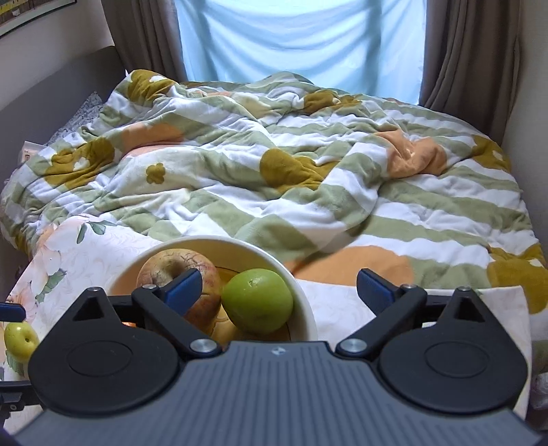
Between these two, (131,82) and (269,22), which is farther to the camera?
(269,22)

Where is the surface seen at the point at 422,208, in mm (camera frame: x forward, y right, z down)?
(527, 338, -5)

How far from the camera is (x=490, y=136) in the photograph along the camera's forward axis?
822 mm

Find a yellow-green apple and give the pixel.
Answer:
[20, 341]

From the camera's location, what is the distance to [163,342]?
0.178ft

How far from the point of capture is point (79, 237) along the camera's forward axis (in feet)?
0.942

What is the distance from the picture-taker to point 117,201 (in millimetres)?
605

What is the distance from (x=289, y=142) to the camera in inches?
28.76

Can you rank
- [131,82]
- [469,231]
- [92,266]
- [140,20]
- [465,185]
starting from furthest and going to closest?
[140,20], [131,82], [465,185], [469,231], [92,266]

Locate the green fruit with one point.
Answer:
(257, 301)

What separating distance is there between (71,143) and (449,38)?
5.205ft

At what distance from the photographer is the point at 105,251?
26.8 centimetres

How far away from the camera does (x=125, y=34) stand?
3.351 feet

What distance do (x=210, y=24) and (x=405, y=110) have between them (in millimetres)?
1108

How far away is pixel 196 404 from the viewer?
3.7 cm

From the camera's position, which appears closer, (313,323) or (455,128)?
(313,323)

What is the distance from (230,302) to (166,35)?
1.409m

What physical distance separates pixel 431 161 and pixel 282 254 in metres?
0.492

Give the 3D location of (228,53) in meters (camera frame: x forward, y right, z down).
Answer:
(1.207, -0.267, -0.876)
